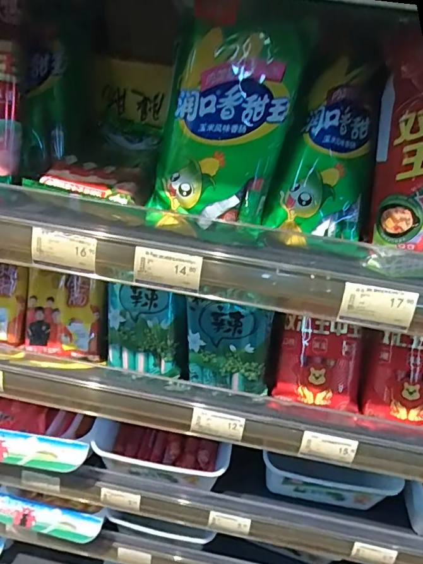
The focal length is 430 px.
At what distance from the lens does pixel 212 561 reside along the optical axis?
0.815 meters

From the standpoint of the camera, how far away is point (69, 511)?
80.9 cm

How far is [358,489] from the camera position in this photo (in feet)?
2.090

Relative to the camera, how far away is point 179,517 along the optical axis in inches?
27.92

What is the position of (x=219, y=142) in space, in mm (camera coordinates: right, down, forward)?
(7, -124, 377)

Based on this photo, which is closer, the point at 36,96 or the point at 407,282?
the point at 407,282

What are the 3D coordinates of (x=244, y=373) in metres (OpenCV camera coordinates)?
(0.039, 0.110, 0.511)

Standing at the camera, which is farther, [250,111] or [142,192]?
[142,192]

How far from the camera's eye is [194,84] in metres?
0.367

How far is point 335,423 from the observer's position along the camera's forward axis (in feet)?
1.704

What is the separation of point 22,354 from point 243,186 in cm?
38.0

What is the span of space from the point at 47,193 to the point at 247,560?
767 mm

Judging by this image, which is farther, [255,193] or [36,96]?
[36,96]

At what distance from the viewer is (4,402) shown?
70.9 cm

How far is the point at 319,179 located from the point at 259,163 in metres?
0.057

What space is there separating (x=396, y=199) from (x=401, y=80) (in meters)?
0.095

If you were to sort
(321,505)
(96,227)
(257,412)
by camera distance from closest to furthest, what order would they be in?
1. (96,227)
2. (257,412)
3. (321,505)

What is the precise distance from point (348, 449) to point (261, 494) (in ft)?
0.811

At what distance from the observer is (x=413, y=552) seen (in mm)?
661

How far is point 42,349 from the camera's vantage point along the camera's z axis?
0.562 m

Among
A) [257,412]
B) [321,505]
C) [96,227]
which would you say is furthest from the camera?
[321,505]

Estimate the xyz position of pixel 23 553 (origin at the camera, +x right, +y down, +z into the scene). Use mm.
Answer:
(-434, 626, 981)

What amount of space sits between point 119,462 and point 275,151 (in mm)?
512
